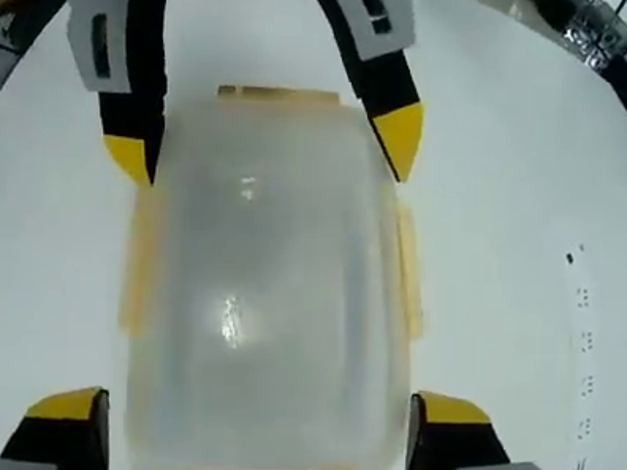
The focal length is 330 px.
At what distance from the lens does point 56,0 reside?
41.8 cm

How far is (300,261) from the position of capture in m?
0.17

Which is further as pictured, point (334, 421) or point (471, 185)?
point (471, 185)

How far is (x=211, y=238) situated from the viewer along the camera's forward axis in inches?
6.73

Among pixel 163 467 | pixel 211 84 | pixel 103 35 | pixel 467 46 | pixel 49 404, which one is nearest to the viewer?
pixel 49 404

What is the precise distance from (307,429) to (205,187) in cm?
14.0

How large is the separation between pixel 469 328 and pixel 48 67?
44.6 centimetres

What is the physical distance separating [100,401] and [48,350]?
0.393 ft

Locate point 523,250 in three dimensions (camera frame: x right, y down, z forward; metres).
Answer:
(0.184, 0.014, 0.248)

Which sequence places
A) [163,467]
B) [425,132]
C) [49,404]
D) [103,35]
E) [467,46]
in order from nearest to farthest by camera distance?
1. [49,404]
2. [103,35]
3. [163,467]
4. [425,132]
5. [467,46]

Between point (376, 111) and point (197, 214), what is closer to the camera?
point (376, 111)

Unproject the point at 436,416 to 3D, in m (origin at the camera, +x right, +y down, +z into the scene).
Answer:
(0.041, 0.056, 0.089)

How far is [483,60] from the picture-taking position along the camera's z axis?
355 millimetres

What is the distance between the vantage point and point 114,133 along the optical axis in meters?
0.12

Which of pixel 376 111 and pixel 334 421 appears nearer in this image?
pixel 376 111

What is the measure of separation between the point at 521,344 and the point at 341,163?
0.20 metres

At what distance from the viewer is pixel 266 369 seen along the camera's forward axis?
154mm

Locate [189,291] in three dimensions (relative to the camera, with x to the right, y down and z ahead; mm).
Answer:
(-63, 30, 161)

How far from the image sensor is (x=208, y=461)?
13.9 cm

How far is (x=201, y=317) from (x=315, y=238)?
0.07 meters

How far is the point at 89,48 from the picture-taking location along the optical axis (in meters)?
0.09

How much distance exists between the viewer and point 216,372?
0.496 feet

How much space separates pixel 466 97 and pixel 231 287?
1.001ft
